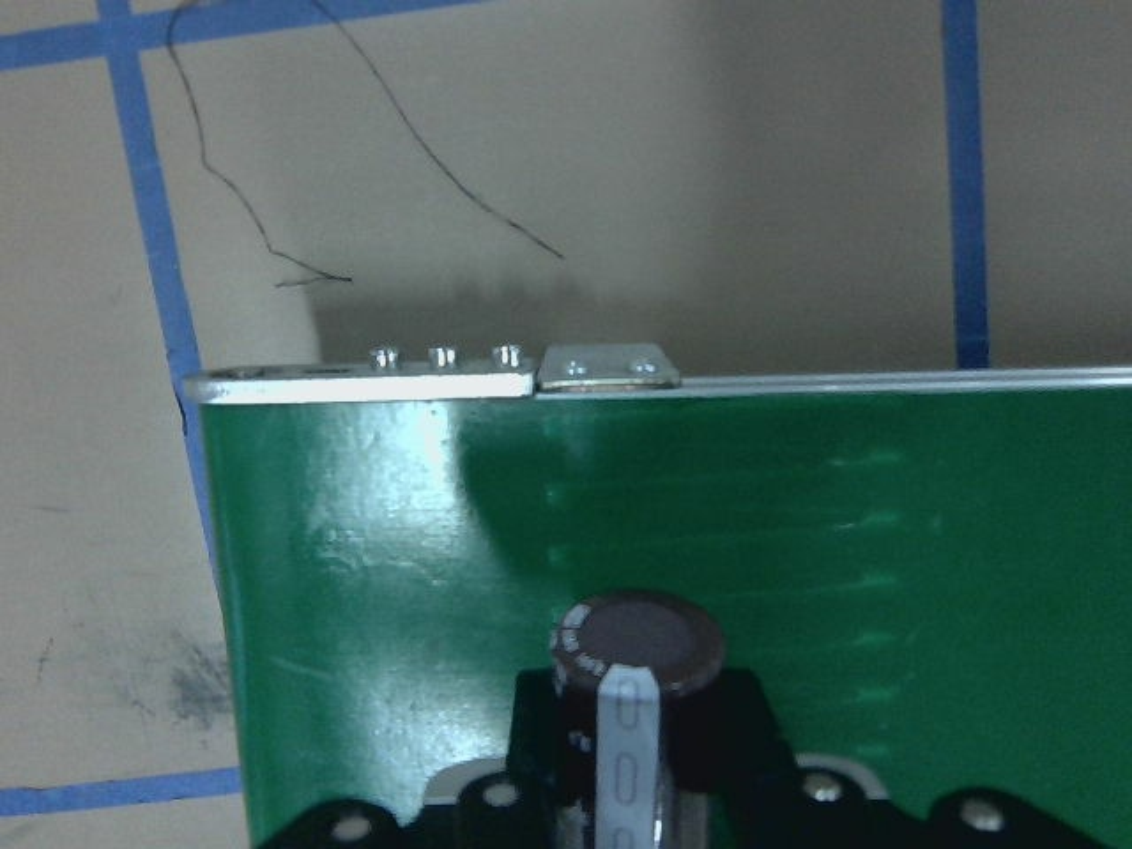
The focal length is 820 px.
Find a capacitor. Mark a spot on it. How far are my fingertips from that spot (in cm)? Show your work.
Where the fingertips would meet: at (634, 721), depth ≈ 16.0 cm
Capacitor: at (639, 653), depth ≈ 13.9 cm
Ahead = object depth - fingertip depth = 13.9 - 16.0 = -2.1 cm
Right of the fingertips ≈ -0.1 cm
Down from the fingertips ≈ -1.9 cm
Total distance = √(ahead² + right² + down²) = √((-2.1)² + (-0.1)² + (-1.9)²) = 2.8 cm
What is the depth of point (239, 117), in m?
0.244
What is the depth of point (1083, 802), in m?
0.203
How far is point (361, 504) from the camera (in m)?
0.192
